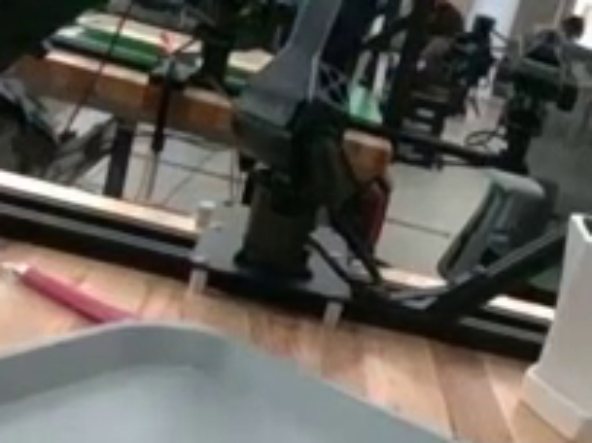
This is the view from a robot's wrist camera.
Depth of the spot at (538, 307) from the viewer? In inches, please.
about 32.3 in

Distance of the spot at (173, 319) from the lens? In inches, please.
about 27.2 in

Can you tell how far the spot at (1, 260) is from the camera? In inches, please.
about 28.0 in

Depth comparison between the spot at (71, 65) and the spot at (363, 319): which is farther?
the spot at (71, 65)

